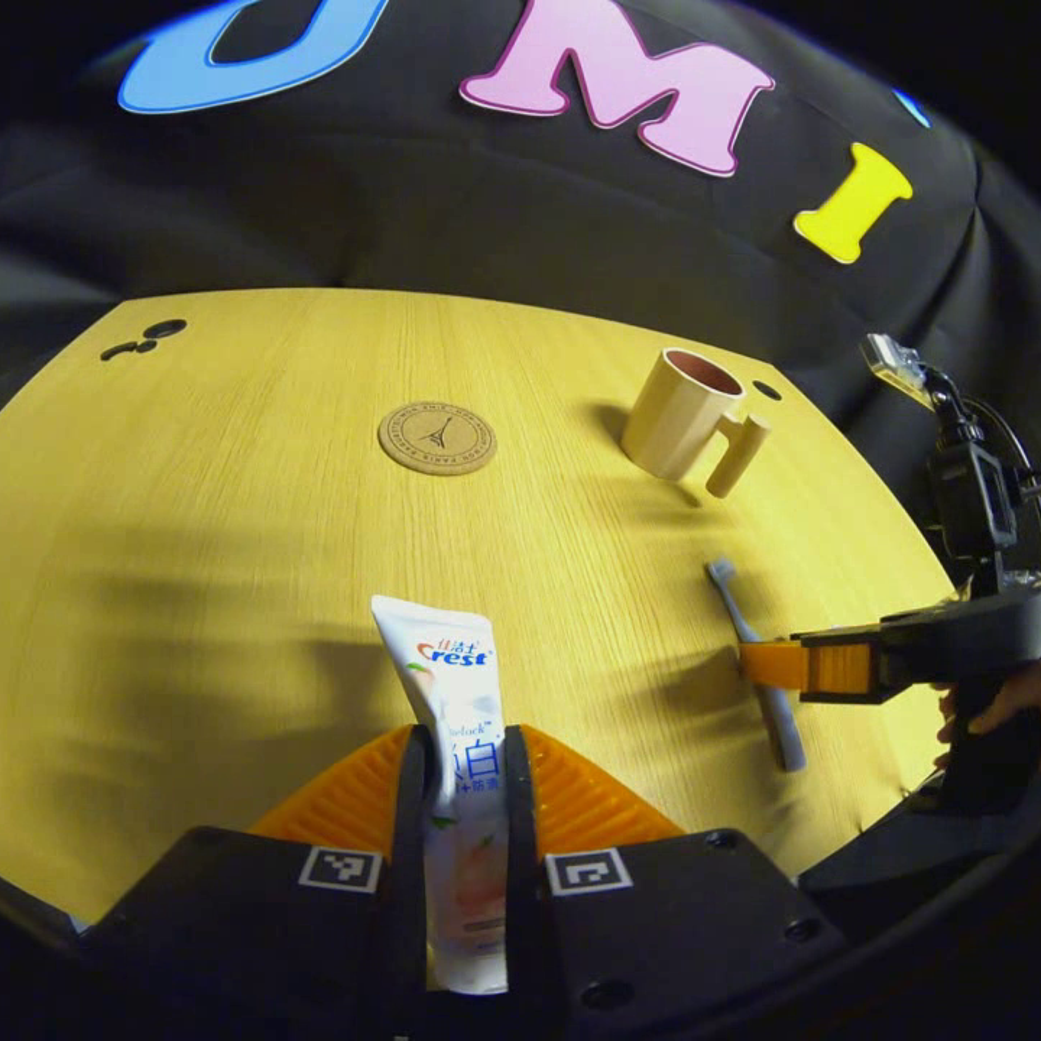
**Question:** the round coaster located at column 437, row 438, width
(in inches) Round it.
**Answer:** 4 in

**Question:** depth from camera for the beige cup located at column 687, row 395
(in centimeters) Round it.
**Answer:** 31 cm

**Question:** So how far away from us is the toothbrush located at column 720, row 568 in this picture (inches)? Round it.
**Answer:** 13 in

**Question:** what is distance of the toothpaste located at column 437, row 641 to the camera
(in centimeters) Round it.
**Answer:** 14 cm

